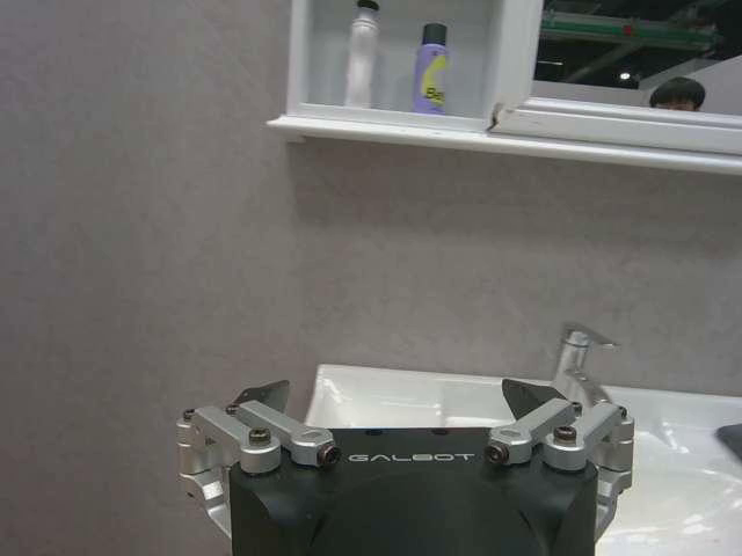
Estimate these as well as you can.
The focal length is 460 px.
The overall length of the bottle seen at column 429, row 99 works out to 122 millimetres.
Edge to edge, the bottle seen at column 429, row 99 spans 41 millimetres.
